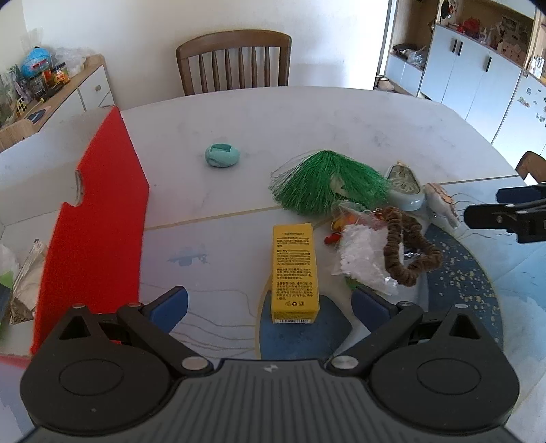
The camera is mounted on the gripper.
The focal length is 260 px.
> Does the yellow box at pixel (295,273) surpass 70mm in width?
no
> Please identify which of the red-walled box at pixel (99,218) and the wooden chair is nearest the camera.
the red-walled box
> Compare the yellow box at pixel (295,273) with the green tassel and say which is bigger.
the green tassel
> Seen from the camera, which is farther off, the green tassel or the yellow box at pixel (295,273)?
the green tassel
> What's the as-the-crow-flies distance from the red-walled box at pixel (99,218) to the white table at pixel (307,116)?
329mm
